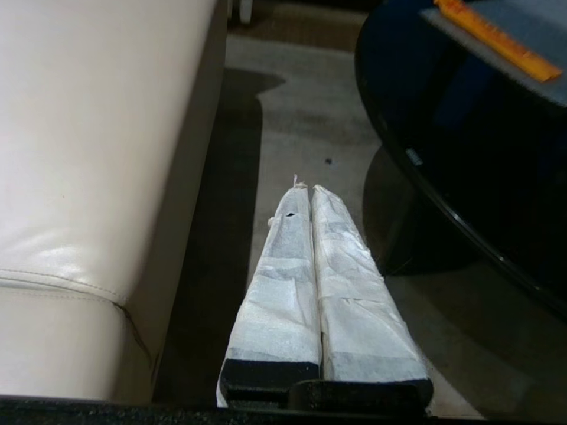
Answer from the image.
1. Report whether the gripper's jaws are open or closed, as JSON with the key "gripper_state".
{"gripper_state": "closed"}
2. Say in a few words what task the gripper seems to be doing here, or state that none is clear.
no clear task; gripper is empty
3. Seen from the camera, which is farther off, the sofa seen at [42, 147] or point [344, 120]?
Point [344, 120]
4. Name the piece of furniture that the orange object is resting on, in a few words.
the dark round table
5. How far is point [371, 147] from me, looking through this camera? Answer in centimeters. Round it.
113 cm
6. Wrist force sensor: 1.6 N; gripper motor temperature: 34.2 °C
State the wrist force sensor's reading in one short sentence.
The wrist force sensor reads 1.6 N.
